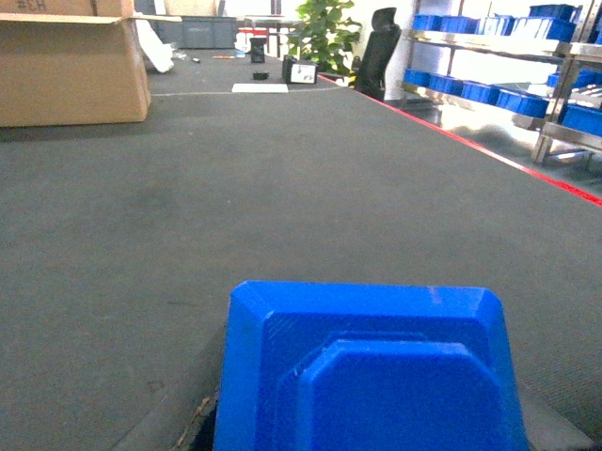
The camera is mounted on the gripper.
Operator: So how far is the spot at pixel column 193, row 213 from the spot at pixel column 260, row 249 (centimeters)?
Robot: 15.2
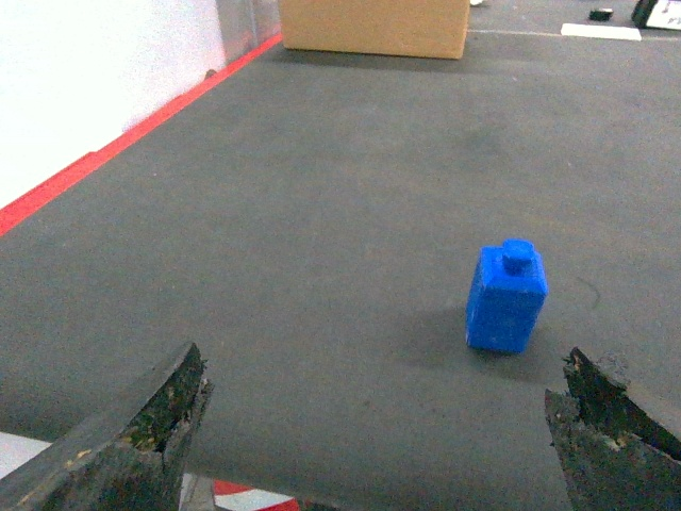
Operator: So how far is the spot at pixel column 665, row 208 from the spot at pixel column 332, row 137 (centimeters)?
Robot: 46.4
